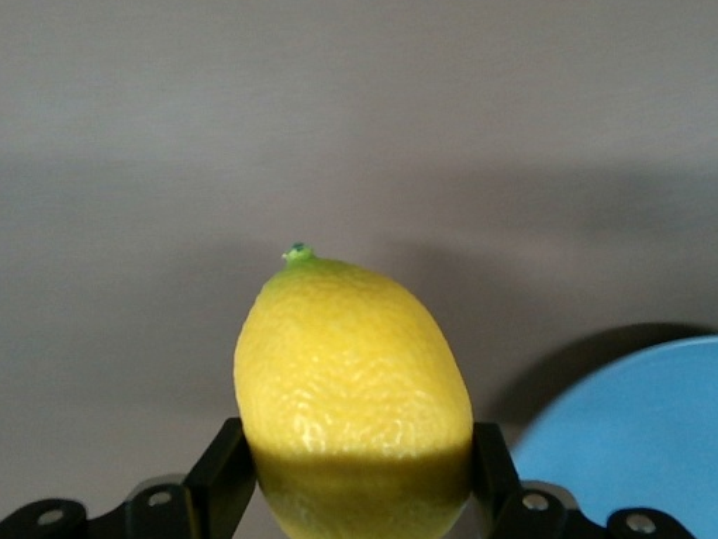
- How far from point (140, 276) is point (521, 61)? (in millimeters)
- 196 mm
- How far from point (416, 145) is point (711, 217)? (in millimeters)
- 136 mm
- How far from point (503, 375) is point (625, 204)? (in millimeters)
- 95 mm
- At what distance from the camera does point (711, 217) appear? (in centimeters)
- 23.1 cm
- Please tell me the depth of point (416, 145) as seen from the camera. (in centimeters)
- 23.7 cm
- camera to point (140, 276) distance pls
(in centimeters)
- 25.8 cm
